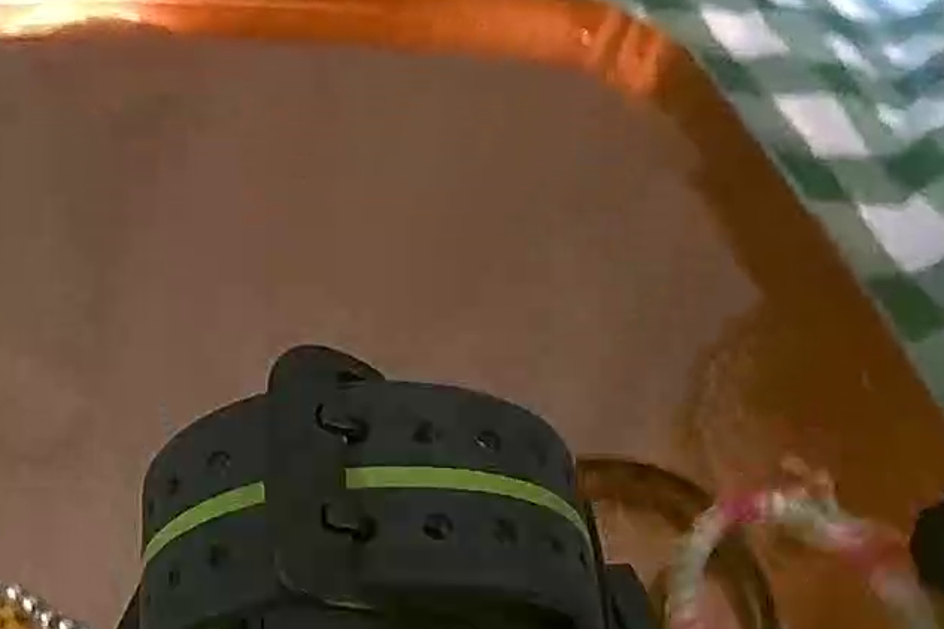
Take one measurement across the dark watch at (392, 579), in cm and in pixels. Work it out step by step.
Actual size ≈ 4.7 cm
Edges: (142, 579), (601, 579)
Size in pixels = 601 - 142 = 459 px
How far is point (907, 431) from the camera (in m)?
0.196
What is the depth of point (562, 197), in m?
0.246
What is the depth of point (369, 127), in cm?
24.9
